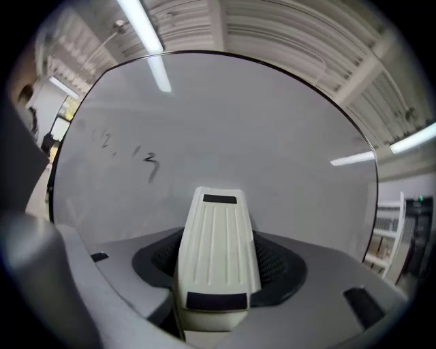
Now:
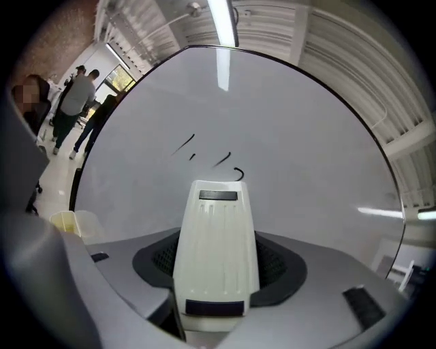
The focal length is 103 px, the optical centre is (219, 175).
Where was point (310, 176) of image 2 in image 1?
[144, 122]
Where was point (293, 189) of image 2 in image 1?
[134, 134]
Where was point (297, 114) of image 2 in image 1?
[145, 93]
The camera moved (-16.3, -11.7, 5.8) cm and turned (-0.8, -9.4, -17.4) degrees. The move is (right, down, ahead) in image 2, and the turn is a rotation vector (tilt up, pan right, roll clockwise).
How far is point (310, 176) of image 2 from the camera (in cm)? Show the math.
In image 1: (144, 122)
Lens distortion: too large to triangulate
Depth by eye: about 9.0 cm
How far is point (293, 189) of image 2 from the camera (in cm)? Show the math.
In image 1: (134, 134)
Lens distortion: too large to triangulate
Depth by eye: about 9.2 cm
